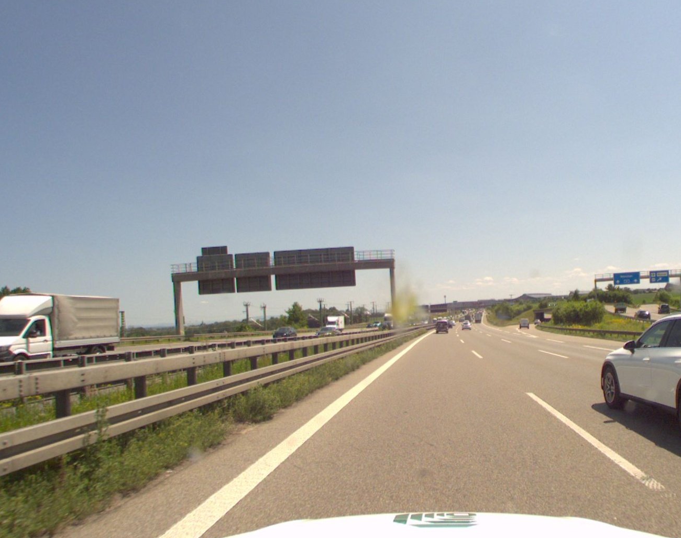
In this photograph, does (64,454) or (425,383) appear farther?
(425,383)

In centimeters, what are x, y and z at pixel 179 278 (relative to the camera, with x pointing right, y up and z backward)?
(-1697, -121, -5981)

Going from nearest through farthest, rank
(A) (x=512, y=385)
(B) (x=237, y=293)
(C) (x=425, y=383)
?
1. (A) (x=512, y=385)
2. (C) (x=425, y=383)
3. (B) (x=237, y=293)

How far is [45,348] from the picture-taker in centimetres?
2311

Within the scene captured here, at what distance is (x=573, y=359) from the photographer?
20132 millimetres

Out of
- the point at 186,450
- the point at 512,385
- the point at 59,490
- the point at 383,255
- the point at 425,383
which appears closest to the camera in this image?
the point at 59,490

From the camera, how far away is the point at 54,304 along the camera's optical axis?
24717 millimetres

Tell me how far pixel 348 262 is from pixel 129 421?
163 feet

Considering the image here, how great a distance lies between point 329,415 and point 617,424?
465 centimetres

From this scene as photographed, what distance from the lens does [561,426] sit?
689 cm

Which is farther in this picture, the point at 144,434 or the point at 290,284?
the point at 290,284

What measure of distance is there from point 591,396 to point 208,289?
54.4 meters

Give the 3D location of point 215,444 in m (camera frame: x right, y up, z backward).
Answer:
(-1.54, -2.20, -6.60)

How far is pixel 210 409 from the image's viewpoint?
7.93 m

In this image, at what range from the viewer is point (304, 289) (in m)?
57.7

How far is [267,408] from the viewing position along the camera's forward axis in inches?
329

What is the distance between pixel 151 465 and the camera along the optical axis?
208 inches

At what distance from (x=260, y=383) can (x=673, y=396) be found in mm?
6173

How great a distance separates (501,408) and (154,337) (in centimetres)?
4775

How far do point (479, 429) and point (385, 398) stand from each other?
3.53 metres

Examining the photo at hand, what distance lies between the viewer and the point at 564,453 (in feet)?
17.5

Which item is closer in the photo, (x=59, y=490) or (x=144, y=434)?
(x=59, y=490)

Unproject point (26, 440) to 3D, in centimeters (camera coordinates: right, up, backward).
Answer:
(-250, -140, -453)
